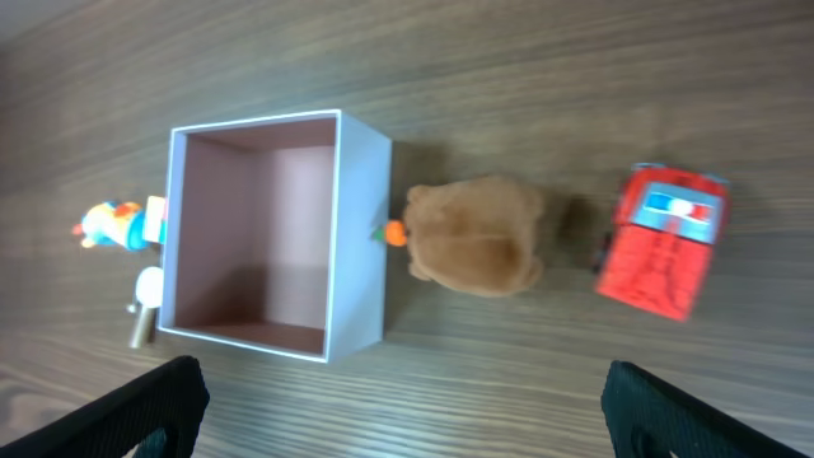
lateral correction for the brown plush toy at pixel [471, 218]	right
fingers to the brown plush toy at pixel [471, 218] forward along the gripper's pointing direction (m)	0.177
